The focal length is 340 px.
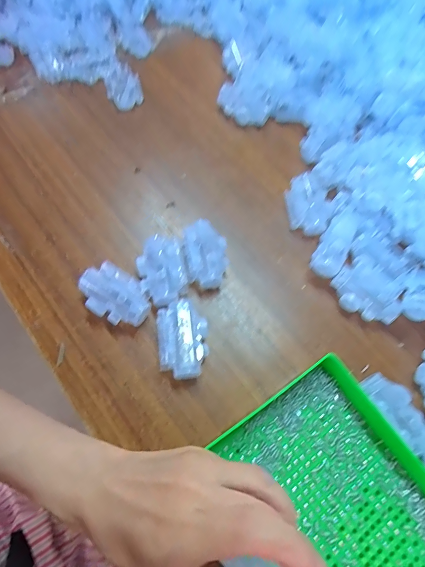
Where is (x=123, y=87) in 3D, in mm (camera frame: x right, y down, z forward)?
(-117, -256, 451)

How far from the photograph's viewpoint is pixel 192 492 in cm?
18.9

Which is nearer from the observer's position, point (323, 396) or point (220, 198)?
point (323, 396)

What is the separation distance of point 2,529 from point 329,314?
0.38 meters

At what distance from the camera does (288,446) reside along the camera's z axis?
294 mm

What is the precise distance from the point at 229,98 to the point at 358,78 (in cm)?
16.5

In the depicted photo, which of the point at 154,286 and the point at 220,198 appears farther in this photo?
the point at 220,198

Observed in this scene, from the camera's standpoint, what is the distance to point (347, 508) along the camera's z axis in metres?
0.28

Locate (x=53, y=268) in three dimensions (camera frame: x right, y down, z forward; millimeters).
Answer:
(-163, -15, 354)

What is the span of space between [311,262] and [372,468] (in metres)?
0.20

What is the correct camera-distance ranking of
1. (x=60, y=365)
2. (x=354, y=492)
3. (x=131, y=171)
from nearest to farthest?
(x=354, y=492), (x=60, y=365), (x=131, y=171)

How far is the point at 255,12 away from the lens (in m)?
0.51

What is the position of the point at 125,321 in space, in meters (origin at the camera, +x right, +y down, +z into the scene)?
(-0.085, 0.037, 0.335)

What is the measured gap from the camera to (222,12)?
502mm

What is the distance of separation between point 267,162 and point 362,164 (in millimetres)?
112

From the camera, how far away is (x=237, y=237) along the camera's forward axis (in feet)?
1.28

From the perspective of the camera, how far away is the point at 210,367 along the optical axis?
0.33 metres

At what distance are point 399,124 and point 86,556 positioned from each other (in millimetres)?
568

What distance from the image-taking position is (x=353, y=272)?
354mm

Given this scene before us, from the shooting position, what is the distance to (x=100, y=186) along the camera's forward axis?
0.40 metres

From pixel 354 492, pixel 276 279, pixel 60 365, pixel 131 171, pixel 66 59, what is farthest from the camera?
pixel 66 59

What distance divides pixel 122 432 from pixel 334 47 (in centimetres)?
51.0

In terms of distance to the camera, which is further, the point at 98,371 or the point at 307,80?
the point at 307,80
